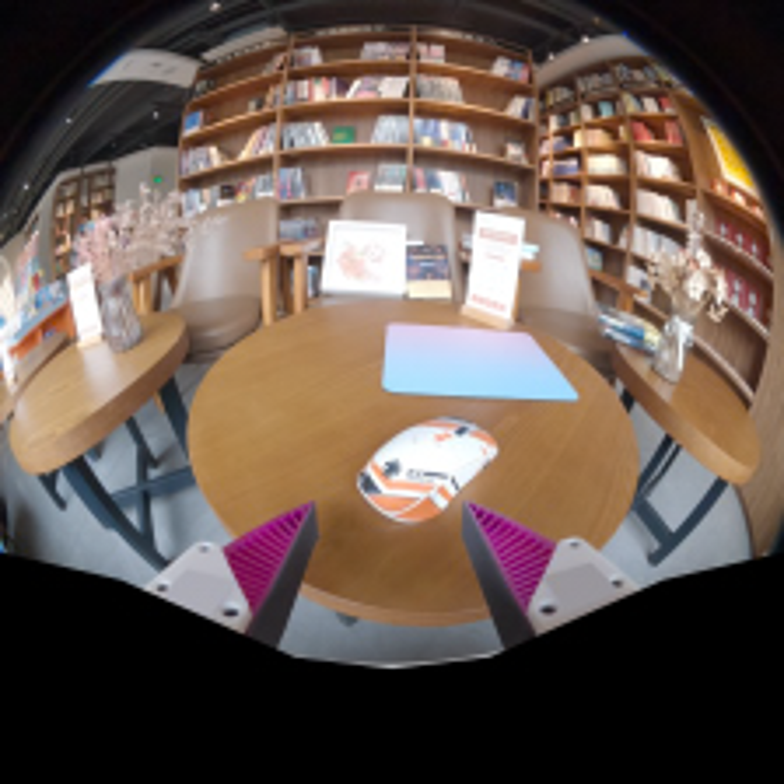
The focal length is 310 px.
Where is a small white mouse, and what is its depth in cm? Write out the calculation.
Pixel: (418, 470)
Opposite edges: (397, 437), (454, 494)
Size in the image = √((454 − 397)² + (494 − 437)²) = 81 px
True size ≈ 6.4 cm
Depth = focal length × true size / size in the image = 310 × 6.4 / 81 = 24.5 cm
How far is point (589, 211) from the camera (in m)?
2.194
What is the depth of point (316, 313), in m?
0.561
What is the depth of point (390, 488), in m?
0.220
